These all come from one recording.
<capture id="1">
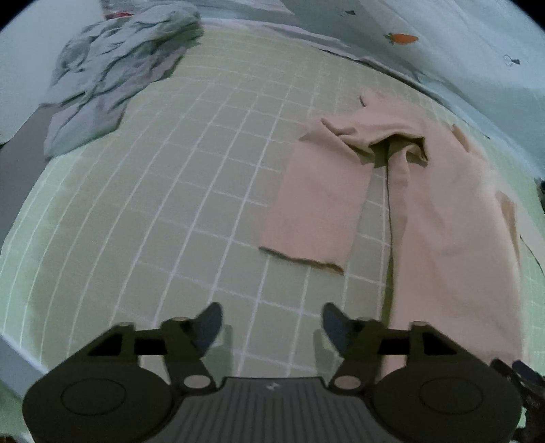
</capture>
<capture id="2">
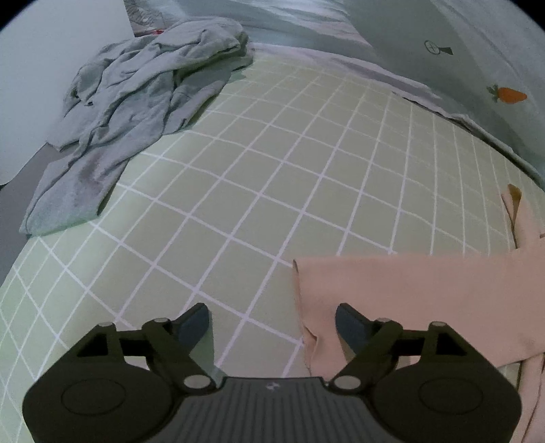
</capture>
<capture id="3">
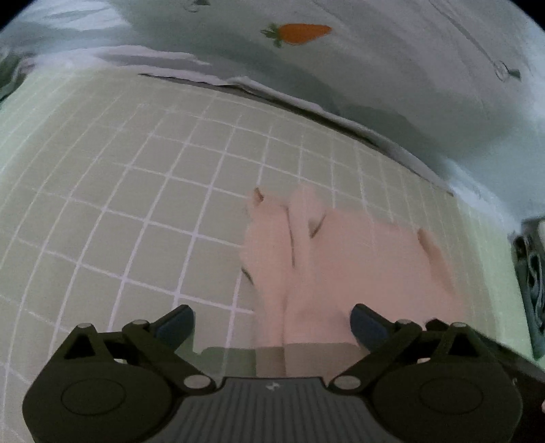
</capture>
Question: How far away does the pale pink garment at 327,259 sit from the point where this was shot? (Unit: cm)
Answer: 18.5 centimetres

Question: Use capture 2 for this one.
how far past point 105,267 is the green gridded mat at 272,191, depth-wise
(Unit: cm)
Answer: 4.2 centimetres

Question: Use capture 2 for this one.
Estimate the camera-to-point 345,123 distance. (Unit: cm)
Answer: 26.5 centimetres

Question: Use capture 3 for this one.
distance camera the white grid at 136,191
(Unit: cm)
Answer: 15.7 centimetres

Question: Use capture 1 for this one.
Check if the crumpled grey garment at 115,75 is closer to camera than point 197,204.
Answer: no

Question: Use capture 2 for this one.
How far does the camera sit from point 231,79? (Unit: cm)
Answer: 31.3 centimetres

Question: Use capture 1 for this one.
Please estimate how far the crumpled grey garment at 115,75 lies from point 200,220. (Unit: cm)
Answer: 32.5 centimetres

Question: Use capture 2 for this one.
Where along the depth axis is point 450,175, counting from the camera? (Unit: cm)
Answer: 23.7 centimetres

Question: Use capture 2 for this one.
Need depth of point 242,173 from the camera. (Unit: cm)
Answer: 21.5 centimetres

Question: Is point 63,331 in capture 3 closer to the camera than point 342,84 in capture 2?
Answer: yes

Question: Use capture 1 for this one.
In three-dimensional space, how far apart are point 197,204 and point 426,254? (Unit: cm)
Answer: 26.1 centimetres

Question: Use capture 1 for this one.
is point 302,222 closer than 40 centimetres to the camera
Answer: yes

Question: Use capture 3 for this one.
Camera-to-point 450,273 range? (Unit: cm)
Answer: 23.3 centimetres

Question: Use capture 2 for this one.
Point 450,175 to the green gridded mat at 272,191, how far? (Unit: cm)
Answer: 21.5 centimetres

